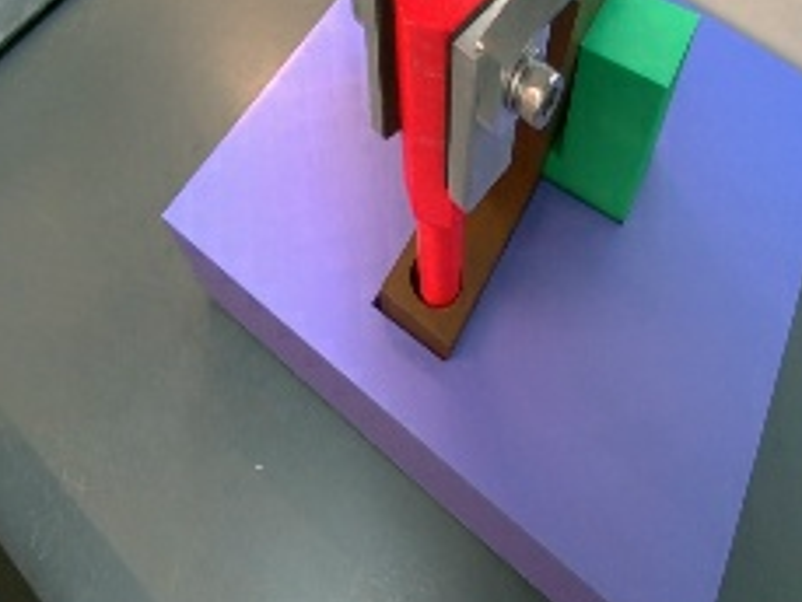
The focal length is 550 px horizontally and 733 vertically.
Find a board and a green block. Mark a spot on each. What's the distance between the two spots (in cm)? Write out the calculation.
Board: at (656, 456), depth ≈ 17.9 cm
Green block: at (621, 92), depth ≈ 18.2 cm
Offset across the image ≈ 9.1 cm
Depth offset = 18.2 − 17.9 = 0.3 cm
Total distance = √(offset across the image² + depth offset²) = √(9.1² + 0.3²) = 9.1 cm
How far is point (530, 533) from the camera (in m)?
0.17
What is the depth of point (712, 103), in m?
0.24
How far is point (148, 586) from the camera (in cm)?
22.4
